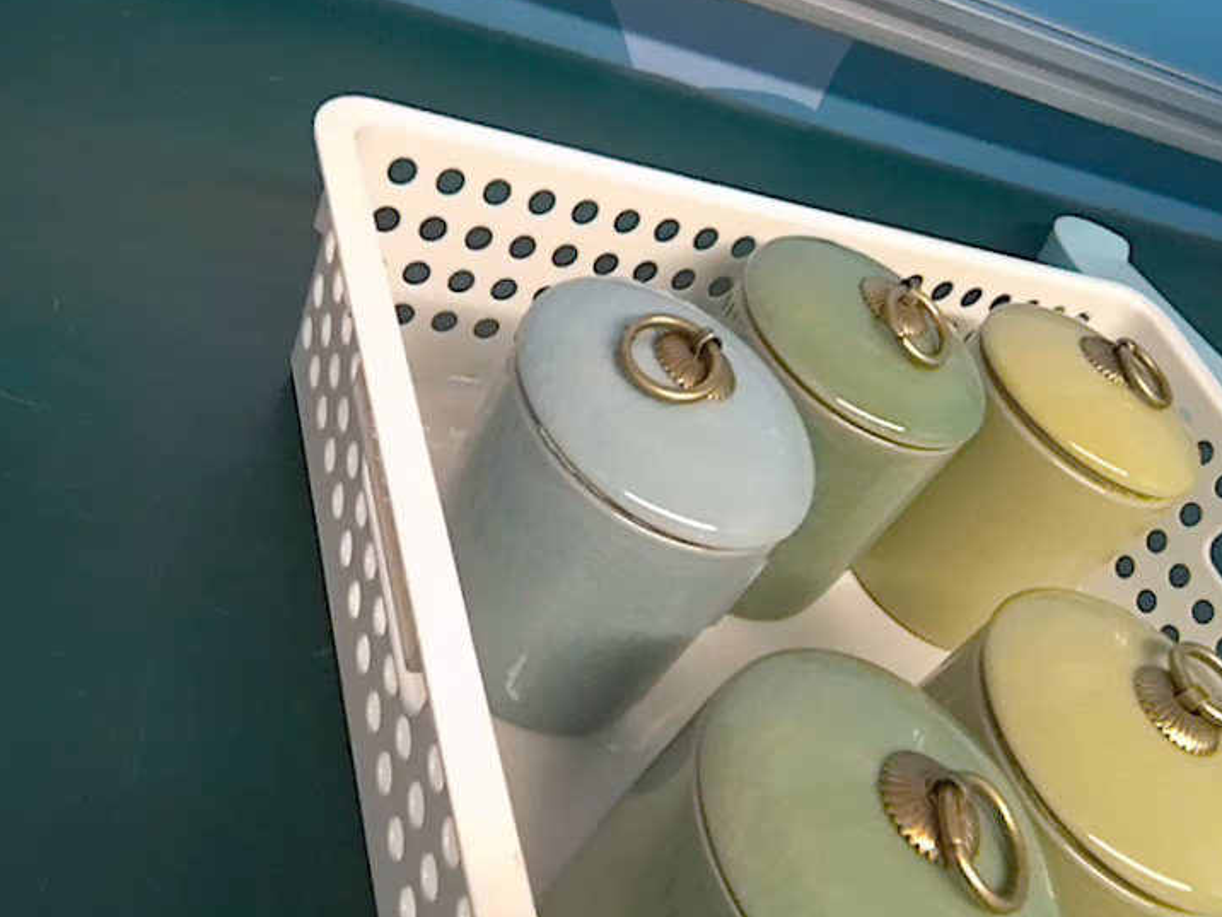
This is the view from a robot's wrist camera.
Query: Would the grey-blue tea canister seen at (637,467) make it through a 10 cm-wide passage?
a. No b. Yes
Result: b
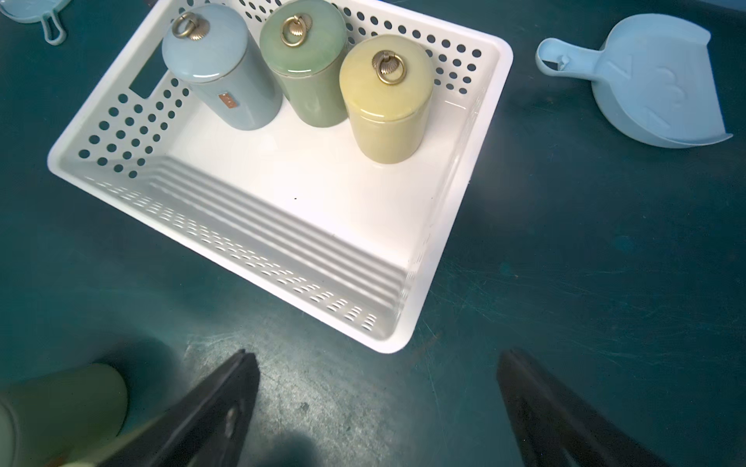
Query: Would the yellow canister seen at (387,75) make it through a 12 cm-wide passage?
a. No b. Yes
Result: b
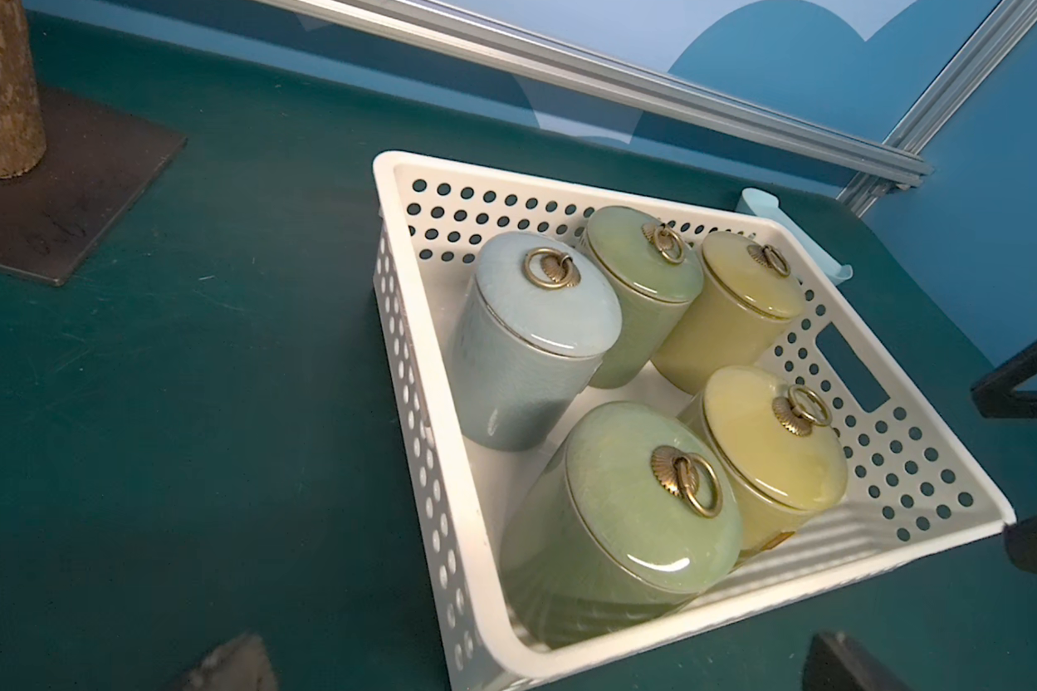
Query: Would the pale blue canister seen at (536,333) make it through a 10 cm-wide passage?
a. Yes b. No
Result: a
